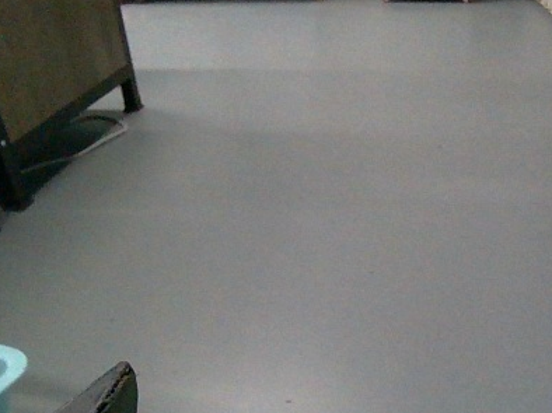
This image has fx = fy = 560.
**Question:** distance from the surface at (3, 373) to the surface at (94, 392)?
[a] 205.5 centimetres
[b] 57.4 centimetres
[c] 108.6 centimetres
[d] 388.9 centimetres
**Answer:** [b]

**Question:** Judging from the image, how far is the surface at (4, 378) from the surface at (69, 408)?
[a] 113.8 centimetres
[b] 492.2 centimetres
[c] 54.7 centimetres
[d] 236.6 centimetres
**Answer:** [c]

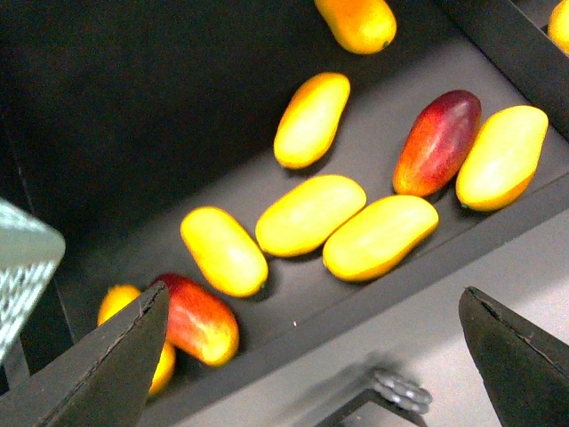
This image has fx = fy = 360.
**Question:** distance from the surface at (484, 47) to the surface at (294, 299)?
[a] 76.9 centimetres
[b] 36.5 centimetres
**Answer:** [b]

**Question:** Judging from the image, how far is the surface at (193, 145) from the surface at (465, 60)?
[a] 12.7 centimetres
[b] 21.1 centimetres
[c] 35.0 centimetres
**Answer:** [c]

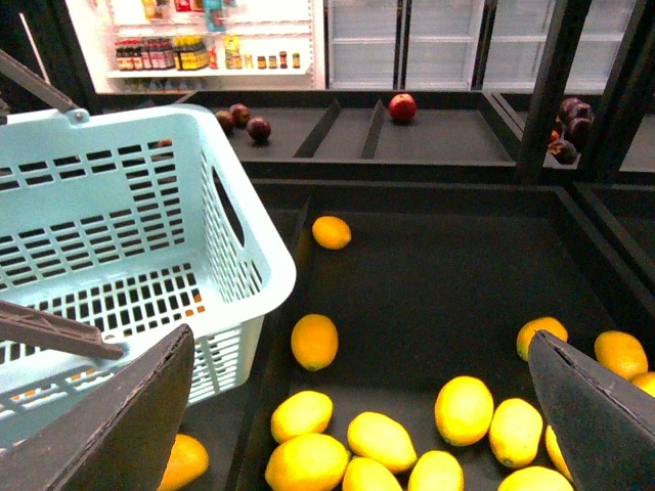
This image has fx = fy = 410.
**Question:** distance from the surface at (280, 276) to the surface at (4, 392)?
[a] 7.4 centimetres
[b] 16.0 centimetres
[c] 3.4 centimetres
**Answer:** [b]

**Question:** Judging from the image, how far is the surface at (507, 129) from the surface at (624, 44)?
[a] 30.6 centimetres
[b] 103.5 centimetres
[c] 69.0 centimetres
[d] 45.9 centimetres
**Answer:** [d]

